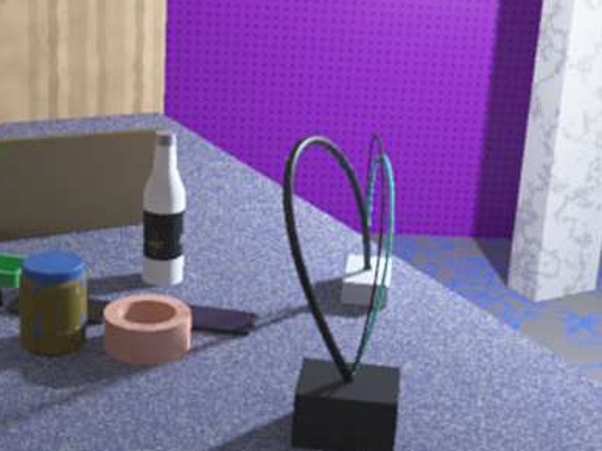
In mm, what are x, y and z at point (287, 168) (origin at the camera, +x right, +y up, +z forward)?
(-16, 64, 1223)

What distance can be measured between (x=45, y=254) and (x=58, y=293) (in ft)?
0.245

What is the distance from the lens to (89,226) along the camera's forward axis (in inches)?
72.43

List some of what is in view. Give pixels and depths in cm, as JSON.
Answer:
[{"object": "phone", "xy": [221, 321], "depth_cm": 151.8}, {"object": "laptop", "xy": [44, 185], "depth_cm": 173.2}, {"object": "jar", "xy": [53, 304], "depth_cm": 137.8}]

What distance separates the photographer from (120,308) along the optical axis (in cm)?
144.7

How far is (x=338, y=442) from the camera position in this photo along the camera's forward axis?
1.225 m

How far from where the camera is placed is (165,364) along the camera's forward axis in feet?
4.612

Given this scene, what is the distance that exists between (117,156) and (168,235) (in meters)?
0.208

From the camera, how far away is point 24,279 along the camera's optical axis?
1386 millimetres

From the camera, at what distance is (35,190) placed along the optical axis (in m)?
1.731

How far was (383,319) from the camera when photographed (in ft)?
5.163

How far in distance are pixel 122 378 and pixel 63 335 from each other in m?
0.101

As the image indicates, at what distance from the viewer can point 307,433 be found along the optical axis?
122.5 cm

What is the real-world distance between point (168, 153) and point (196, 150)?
753 millimetres

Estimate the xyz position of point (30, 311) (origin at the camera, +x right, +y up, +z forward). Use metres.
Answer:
(-0.343, -0.109, 1.386)
